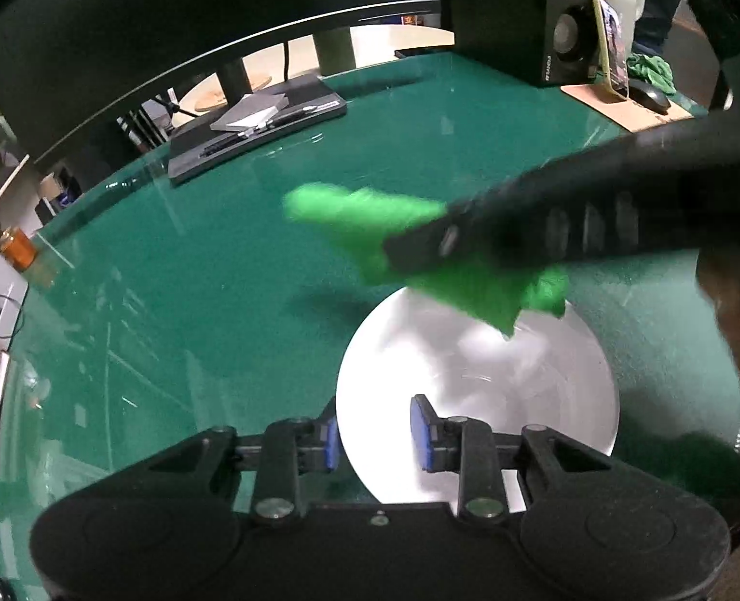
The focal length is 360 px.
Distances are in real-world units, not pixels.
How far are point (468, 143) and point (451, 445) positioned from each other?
0.964 ft

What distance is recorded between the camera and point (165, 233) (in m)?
0.299

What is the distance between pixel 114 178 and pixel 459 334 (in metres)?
0.533

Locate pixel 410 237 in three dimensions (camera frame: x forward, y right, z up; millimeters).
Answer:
(127, 15, 23)

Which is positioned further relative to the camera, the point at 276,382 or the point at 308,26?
the point at 308,26

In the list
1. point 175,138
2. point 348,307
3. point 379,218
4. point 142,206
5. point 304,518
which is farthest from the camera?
point 175,138

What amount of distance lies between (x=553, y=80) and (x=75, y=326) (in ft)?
2.076

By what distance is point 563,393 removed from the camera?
0.140 m

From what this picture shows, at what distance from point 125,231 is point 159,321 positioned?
6.38 inches

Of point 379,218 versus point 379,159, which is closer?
point 379,218

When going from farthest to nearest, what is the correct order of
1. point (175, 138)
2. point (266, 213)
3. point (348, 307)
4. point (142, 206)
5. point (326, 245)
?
point (175, 138), point (142, 206), point (266, 213), point (326, 245), point (348, 307)

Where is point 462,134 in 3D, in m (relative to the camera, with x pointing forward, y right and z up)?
(0.320, 0.090, 0.165)

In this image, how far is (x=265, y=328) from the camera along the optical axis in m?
0.219

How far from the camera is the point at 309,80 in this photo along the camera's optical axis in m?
0.428

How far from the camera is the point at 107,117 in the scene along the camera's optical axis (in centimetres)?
27.7

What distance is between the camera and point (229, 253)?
0.264 metres

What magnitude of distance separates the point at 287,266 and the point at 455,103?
0.282 m

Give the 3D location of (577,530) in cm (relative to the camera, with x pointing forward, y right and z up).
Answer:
(4.5, 3.6, -4.0)

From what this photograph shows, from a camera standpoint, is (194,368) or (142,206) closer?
(194,368)

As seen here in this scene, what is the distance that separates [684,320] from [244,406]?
0.292 metres

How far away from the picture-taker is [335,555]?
0.047 m

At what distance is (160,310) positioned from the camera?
0.798ft

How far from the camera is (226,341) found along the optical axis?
218mm
